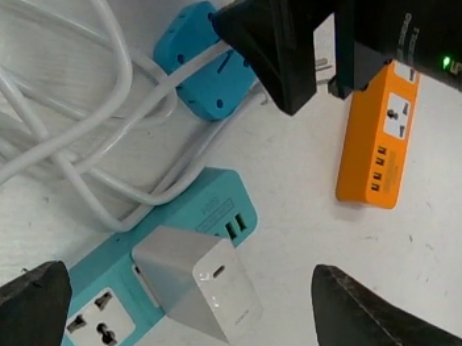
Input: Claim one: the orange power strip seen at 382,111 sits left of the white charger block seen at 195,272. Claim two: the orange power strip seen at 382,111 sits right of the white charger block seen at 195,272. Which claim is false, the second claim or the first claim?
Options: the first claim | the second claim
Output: the first claim
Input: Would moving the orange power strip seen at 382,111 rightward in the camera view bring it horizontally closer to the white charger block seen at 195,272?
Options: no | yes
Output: no
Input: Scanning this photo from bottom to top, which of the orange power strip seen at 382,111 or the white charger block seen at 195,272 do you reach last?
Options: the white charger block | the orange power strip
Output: the orange power strip
